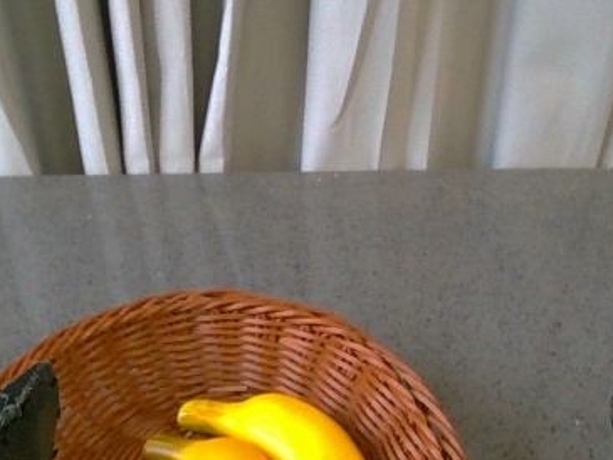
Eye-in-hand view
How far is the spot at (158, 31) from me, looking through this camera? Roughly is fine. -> Roughly 56 centimetres.
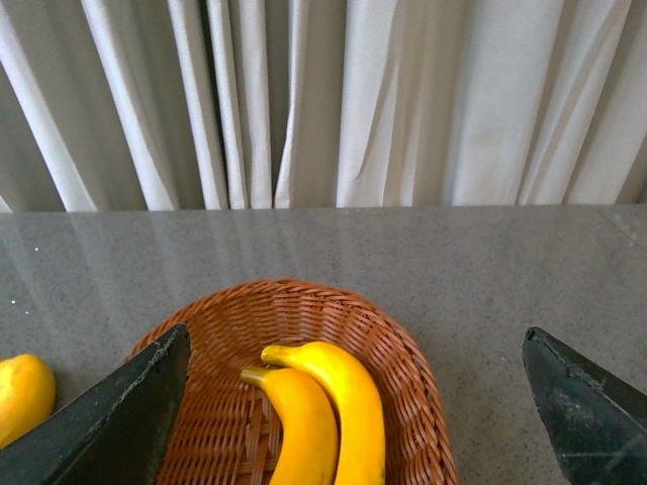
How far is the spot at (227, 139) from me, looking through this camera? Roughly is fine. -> Roughly 58 centimetres.
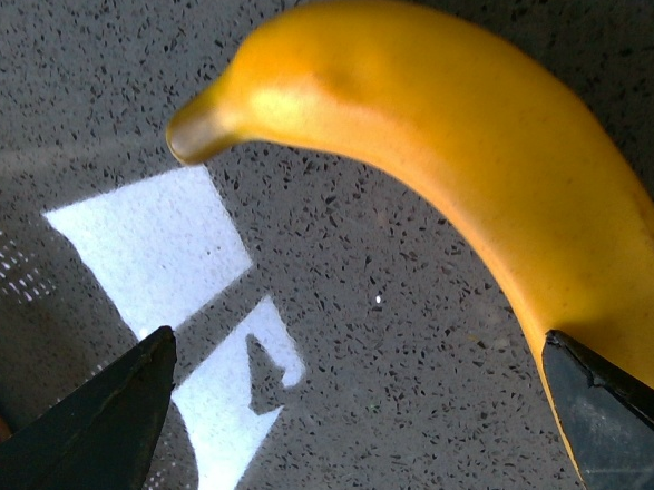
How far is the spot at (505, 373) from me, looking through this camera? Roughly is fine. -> Roughly 15 centimetres.
